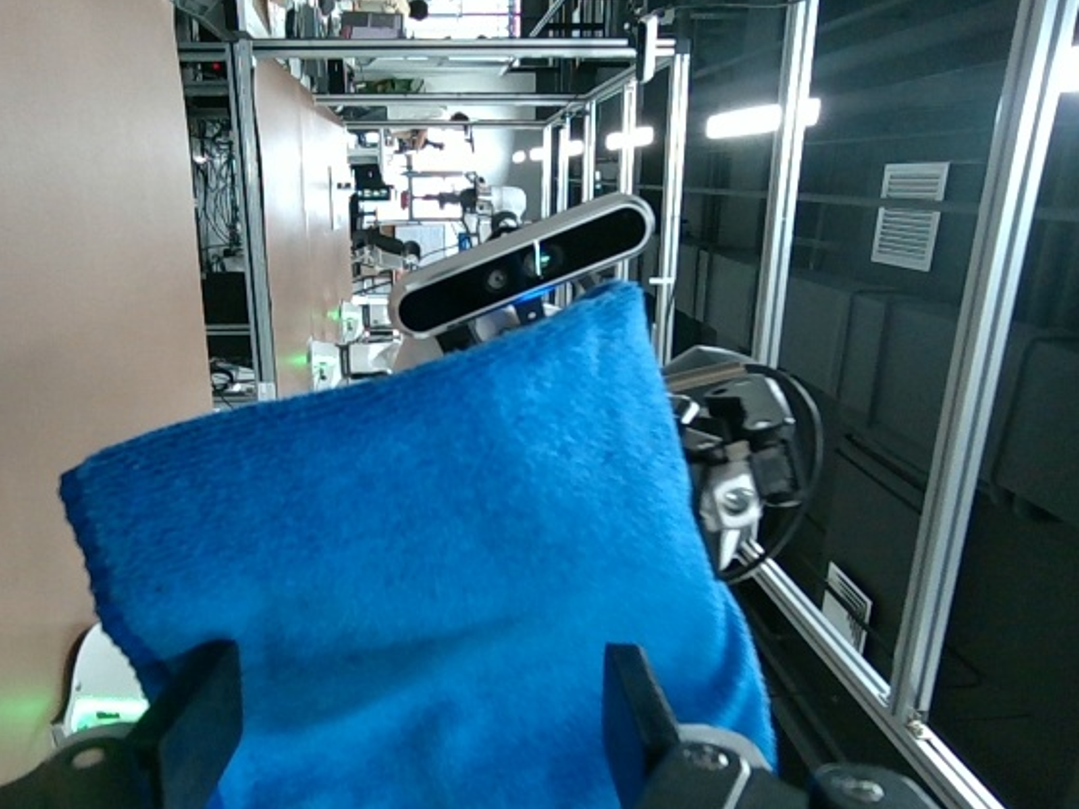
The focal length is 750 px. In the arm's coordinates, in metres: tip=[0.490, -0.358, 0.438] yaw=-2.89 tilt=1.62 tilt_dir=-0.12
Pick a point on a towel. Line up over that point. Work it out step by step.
Towel: at (422, 582)
Going straight down, the gripper lands at: (421, 698)
Error right in the image ~ -0.010 m
Error up in the image ~ -0.025 m (measured parallel to the ground, though from here the point appears above the landing spot)
Image right, in the arm's axes = (cos(yaw), sin(yaw)) = (cos(-2.89), sin(-2.89)) = (-0.969, -0.249)
Image up, in the arm's axes = (-sin(yaw), cos(yaw)) = (0.249, -0.969)
Move = error right * image right + error up * image up = -0.010 * (-0.969, -0.249) + (-0.025) * (0.249, -0.969) = (0.003, 0.027) m
Target = tip + move = (0.490, -0.358) + (0.003, 0.027) = (0.493, -0.331) m
Distance to move = sqrt(0.003**2 + 0.027**2) = 0.027 m
Lined up before the move (within 0.02 m)? 0.027 >= 0.02, so no
